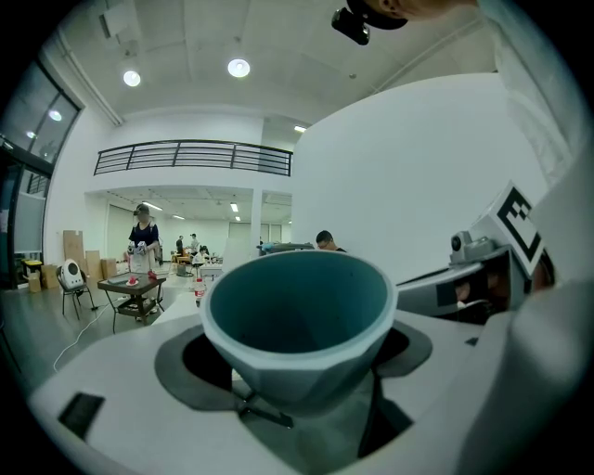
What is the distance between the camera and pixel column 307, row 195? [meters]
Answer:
Approx. 2.555 m.
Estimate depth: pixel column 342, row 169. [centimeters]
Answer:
Approx. 167.8 cm.
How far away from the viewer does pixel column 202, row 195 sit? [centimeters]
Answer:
Approx. 343.2 cm.
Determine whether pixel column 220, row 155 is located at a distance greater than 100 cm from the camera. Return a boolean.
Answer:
True
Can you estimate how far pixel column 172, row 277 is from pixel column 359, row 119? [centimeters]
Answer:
Approx. 655.8 cm.
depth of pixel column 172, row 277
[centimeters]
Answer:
Approx. 396.5 cm.
